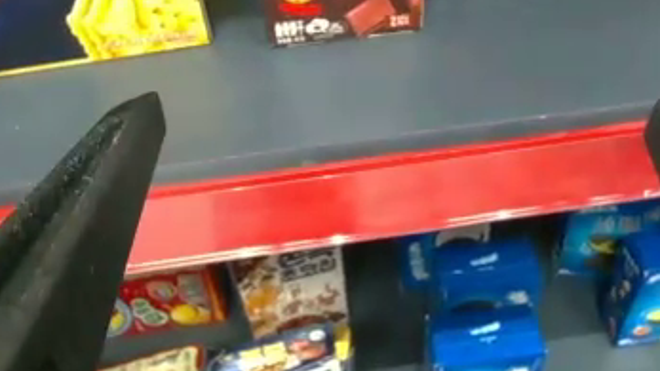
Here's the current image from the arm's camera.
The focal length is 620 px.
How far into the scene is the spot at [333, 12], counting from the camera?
34.1 cm, roughly.

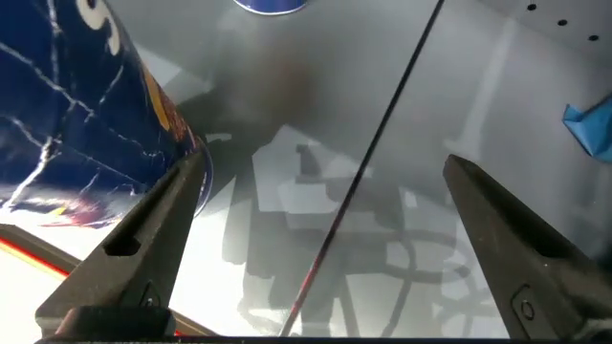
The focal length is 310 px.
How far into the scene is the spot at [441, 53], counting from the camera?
24.8 cm, roughly.

